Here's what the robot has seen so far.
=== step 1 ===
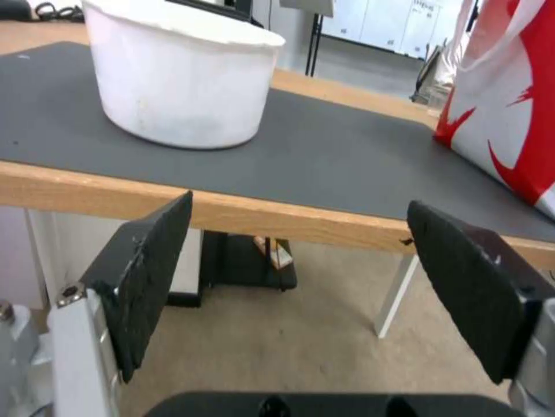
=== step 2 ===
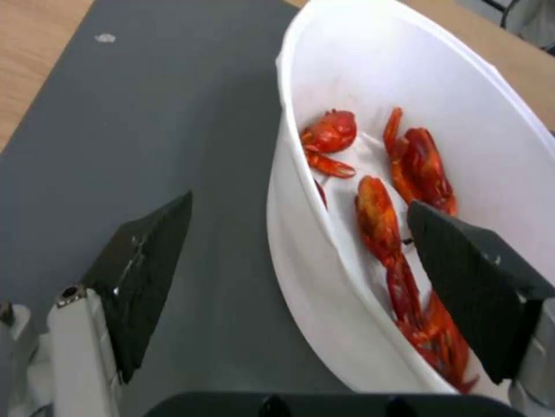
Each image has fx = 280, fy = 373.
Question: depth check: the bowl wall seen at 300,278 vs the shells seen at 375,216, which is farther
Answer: The shells.

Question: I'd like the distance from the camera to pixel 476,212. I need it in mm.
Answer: 241 millimetres.

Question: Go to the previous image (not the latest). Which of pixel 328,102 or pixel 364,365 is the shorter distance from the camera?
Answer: Pixel 328,102.

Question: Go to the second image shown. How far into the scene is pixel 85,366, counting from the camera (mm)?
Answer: 60 millimetres.

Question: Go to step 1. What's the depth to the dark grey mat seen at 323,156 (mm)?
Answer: 393 millimetres.

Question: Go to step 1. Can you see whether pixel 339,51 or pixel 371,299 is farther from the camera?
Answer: Pixel 339,51.

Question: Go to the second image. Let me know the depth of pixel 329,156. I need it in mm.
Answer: 247 millimetres.

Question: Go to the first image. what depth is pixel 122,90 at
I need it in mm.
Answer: 286 millimetres.

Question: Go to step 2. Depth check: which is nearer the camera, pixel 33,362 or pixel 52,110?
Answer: Pixel 33,362.

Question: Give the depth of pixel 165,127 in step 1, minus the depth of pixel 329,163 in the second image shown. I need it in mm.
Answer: 67 millimetres.

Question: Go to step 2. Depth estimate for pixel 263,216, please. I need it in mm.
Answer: 229 millimetres.

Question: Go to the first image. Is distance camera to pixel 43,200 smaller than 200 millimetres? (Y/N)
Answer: N.

